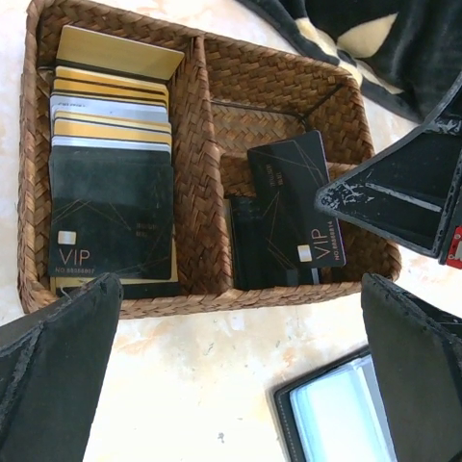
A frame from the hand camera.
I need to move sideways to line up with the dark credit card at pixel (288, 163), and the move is 3 cm to the right.
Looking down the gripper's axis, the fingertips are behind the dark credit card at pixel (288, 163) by 14 cm.
